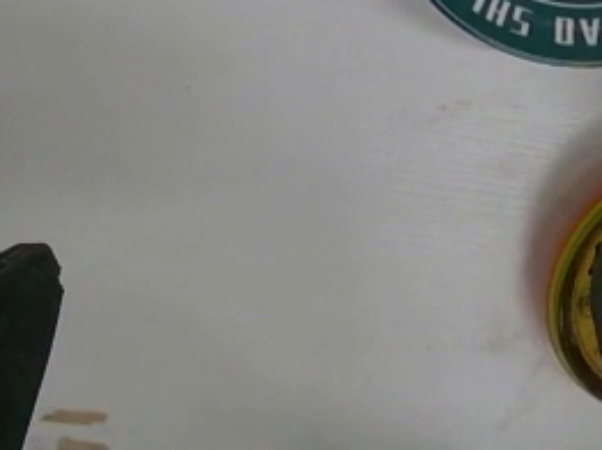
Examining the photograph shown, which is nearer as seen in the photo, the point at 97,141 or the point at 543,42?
the point at 543,42

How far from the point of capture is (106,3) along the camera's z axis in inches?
14.29

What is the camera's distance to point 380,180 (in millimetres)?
400

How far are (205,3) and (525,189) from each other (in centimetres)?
16.4

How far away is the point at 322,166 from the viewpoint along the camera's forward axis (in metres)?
0.397

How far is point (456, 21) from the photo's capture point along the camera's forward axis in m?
0.334

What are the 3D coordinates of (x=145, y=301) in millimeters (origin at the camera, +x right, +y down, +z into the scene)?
(-72, 35, 429)

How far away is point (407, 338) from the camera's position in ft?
1.445

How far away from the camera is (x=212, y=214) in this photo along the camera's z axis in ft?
1.338

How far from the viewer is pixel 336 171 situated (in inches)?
15.69

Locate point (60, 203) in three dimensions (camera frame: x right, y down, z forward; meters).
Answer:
(-0.106, -0.010, 0.405)

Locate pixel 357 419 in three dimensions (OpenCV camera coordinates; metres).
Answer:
(0.029, 0.098, 0.463)

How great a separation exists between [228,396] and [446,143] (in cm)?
16.8

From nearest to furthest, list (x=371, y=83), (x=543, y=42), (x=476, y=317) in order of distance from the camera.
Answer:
(x=543, y=42) → (x=371, y=83) → (x=476, y=317)

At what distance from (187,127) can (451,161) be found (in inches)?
4.60

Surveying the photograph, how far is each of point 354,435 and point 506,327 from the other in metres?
0.097

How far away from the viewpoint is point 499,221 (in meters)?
0.411

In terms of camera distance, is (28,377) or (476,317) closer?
(28,377)

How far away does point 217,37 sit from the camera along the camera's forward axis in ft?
1.213

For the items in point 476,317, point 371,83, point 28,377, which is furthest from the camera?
point 476,317

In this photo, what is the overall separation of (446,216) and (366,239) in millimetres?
38

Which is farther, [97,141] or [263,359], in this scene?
[263,359]

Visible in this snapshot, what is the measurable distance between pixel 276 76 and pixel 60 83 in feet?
0.296
